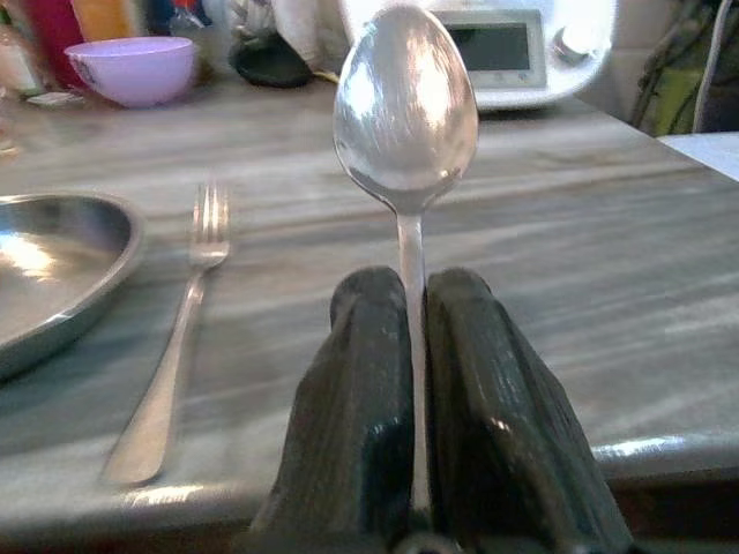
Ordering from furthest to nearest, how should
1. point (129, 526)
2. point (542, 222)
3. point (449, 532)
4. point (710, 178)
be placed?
point (710, 178) > point (542, 222) > point (129, 526) > point (449, 532)

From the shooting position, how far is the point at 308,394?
66 millimetres

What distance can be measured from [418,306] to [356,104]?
58mm

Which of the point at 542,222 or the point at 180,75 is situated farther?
the point at 180,75

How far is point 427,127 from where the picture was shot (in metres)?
0.12

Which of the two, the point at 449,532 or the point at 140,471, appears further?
the point at 140,471

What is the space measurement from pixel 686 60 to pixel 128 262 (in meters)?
0.79

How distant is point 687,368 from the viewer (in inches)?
7.64

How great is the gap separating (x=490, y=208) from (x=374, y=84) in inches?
8.72

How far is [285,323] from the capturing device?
22.7 centimetres

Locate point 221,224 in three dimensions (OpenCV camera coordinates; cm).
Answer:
(-9.9, -3.2, 31.5)

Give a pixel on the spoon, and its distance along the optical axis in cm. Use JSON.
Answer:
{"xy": [408, 109], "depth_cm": 12.0}

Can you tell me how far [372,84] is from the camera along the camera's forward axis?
0.401ft

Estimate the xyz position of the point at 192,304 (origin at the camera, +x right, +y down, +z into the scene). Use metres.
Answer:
(-0.090, 0.017, 0.240)

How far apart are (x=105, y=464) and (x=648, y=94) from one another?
871 millimetres

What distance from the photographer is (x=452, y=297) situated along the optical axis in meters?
0.09

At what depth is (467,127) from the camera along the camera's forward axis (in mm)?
123

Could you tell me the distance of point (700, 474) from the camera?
163mm
